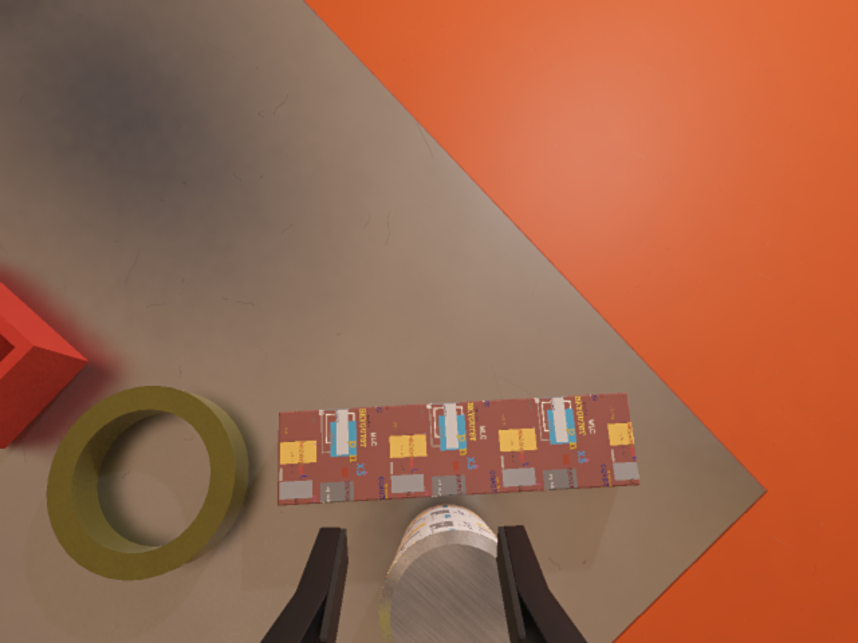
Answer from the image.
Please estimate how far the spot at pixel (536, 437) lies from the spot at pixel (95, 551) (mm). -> 243 mm.
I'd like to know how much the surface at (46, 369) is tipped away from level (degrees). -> 90 degrees.
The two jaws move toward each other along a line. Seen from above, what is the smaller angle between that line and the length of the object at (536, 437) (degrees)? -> 3 degrees.
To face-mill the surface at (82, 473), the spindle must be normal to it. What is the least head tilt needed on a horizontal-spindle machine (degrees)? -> 0 degrees.
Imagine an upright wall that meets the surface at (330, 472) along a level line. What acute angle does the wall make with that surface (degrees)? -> 90 degrees.
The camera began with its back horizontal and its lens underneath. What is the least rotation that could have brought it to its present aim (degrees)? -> 14 degrees.
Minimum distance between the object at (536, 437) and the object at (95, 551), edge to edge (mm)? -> 26 mm.
